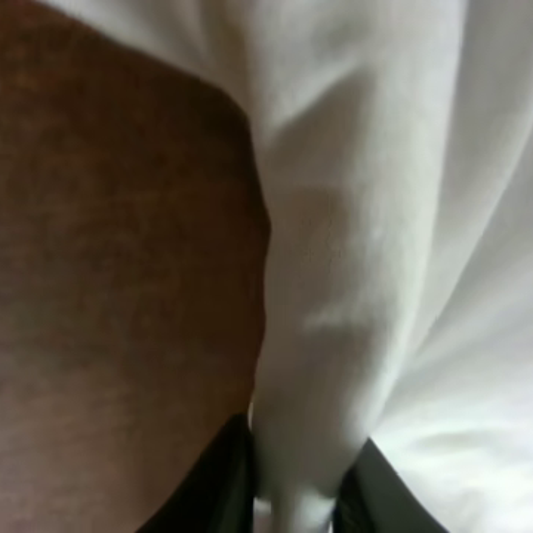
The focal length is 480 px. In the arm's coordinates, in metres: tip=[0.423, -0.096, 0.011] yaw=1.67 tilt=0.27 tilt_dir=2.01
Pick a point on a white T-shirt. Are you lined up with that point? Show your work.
White T-shirt: at (510, 142)
Going straight down, the gripper lands at: (292, 437)
Error right in the picture ≈ 0.054 m
Error up in the picture ≈ 0.053 m
Picture right, in the arm's axes = (cos(yaw), sin(yaw)) = (cos(1.67), sin(1.67)) = (-0.099, 0.995)
Picture up, in the arm's axes = (-sin(yaw), cos(yaw)) = (-0.995, -0.099)
Move = error right · picture right + error up · picture up = 0.054 · (-0.099, 0.995) + 0.053 · (-0.995, -0.099) = (-0.058, 0.048) m
New position = tip + move = (0.423, -0.096) + (-0.058, 0.048) = (0.365, -0.048) m
Distance to move = √((-0.058)² + 0.048²) = 0.075 m
Lined up (within 0.02 m)? 0.075 ≥ 0.02, so no
